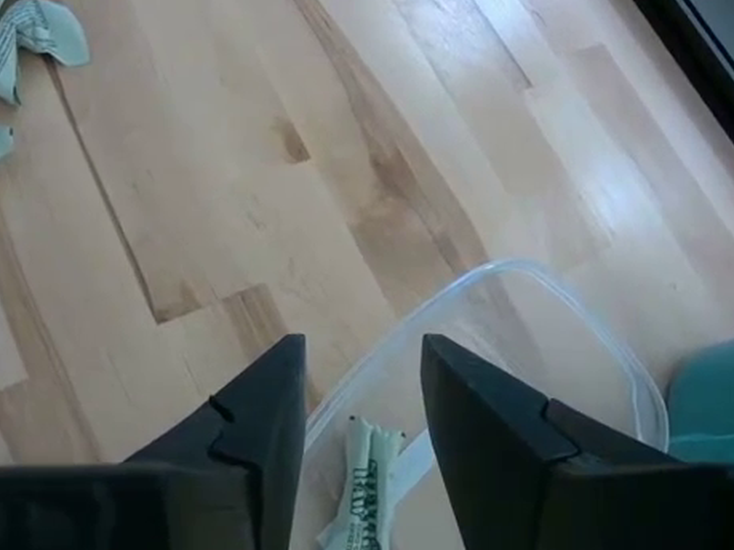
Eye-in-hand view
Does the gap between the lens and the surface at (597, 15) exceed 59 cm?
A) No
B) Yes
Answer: A
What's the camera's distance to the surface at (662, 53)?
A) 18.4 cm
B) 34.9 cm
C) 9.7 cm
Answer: B
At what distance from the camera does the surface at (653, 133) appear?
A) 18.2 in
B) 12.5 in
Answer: B
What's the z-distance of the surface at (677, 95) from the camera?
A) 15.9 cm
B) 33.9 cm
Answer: B
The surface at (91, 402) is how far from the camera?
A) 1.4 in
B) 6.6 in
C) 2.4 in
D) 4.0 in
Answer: B
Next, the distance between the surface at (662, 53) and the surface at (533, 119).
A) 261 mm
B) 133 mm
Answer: B
